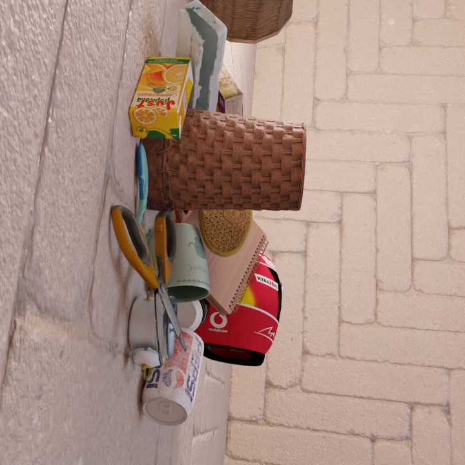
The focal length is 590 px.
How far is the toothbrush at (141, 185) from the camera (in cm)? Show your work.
Edges: (142, 143), (141, 228)
Physical span across the view ≈ 10.9 cm
Span in the image = √((142 − 141)² + (228 − 143)²) = 85 px
Depth = focal length × physical span ÷ span in the image = 590 × 10.9 ÷ 85 = 75.7 cm
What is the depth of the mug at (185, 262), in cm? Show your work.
Edges: (182, 222), (187, 302)
Physical span across the view ≈ 11.8 cm
Span in the image = √((187 − 182)² + (302 − 222)²) = 80 px
Depth = focal length × physical span ÷ span in the image = 590 × 11.8 ÷ 80 = 87.0 cm
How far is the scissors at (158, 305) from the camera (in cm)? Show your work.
Edges: (128, 208), (150, 366)
Physical span across the view ≈ 19.7 cm
Span in the image = √((150 − 128)² + (366 − 208)²) = 160 px
Depth = focal length × physical span ÷ span in the image = 590 × 19.7 ÷ 160 = 72.6 cm
